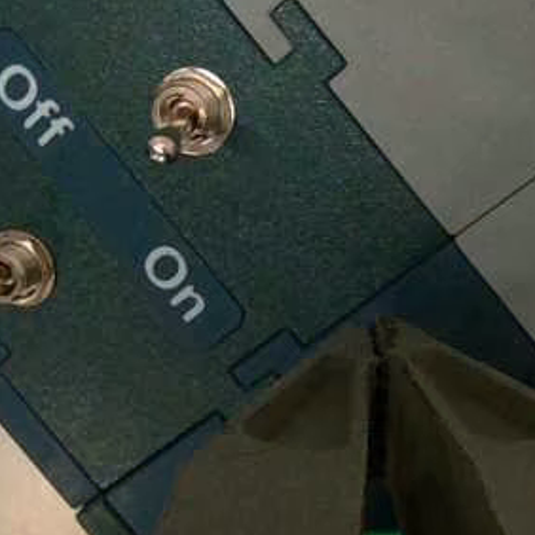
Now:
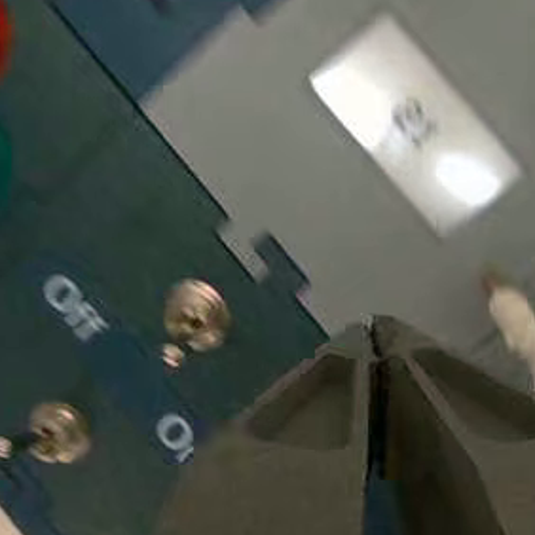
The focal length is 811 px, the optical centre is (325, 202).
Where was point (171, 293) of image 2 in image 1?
[161, 83]
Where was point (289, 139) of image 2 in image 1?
out of view
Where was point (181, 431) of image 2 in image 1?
[173, 267]
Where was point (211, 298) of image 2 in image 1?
[215, 90]
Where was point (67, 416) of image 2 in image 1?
[26, 247]
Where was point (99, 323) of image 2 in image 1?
[65, 125]
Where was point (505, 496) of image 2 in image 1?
on the gripper
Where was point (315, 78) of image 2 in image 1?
out of view
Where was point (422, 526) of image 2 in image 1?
on the gripper
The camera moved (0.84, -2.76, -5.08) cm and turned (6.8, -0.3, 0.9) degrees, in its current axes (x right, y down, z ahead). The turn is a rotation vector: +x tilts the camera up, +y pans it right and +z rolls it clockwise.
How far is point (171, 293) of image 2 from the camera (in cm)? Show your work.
Same point in image 1: (161, 83)
Lens distortion: small
With the camera's turn undone = (161, 83) rotated by (-6.8, 0.3, -0.9) degrees = (166, 183)
Disparity in y = 183 - 293 = -110 px
Pixels from centre = 183 - 202 = -19 px
Depth = (focal length * move down - pixels from centre * move ahead) / disparity = (811 * (-2.76) - (-19) * (-5.08)) / (-110) = (-2238.36 - 96.52) / (-110) = -2334.88 / (-110) = 21.2 cm
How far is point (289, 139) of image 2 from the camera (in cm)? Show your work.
Same point in image 1: out of view, so can't triangulate
Depth by eye ≈ 19.8 cm
